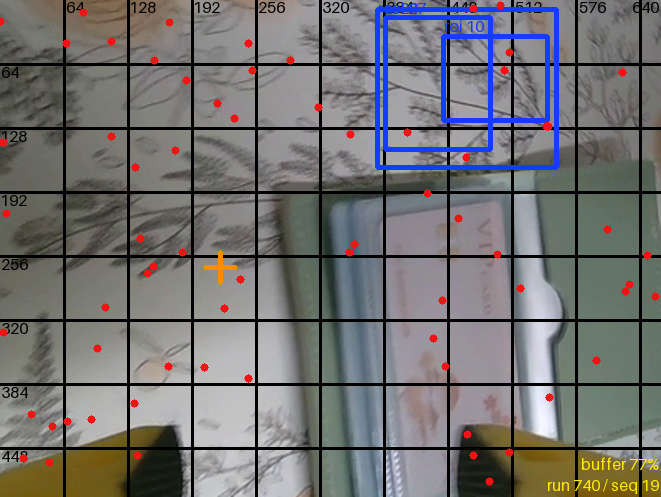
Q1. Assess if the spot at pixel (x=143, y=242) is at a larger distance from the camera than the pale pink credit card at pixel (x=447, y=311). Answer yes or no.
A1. No.

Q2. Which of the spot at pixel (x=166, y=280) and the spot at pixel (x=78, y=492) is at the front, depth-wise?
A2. spot at pixel (x=78, y=492)

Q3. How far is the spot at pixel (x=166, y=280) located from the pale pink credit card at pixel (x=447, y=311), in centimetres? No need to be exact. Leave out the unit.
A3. 9

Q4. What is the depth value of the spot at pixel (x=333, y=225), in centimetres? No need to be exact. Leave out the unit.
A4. 17

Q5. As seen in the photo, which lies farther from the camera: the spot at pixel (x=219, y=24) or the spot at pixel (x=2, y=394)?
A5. spot at pixel (x=219, y=24)

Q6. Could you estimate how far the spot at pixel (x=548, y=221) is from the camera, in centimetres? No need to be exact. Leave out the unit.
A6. 22

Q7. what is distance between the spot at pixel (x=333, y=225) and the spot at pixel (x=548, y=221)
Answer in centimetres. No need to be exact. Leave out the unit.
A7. 9

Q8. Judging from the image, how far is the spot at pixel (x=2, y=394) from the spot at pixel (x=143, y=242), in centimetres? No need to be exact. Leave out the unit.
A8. 5

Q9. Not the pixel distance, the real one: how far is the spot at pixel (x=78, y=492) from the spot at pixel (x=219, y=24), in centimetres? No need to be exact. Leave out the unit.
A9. 13

